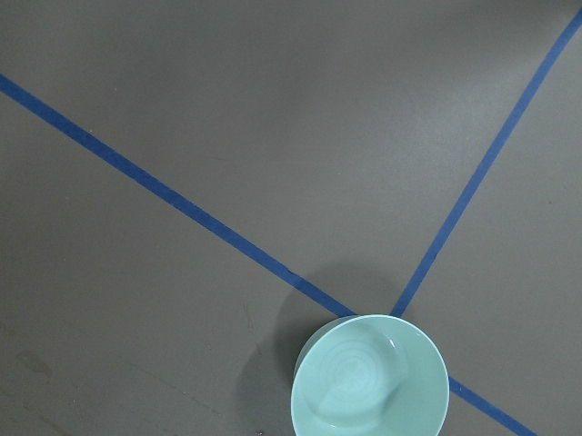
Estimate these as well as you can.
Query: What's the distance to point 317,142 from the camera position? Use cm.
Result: Around 33.6 cm.
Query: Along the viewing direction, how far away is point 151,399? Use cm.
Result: It's roughly 31.4 cm from the lens.
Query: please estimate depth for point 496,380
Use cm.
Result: Approximately 36.9 cm.
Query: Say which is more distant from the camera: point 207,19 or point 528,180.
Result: Point 528,180 is more distant.
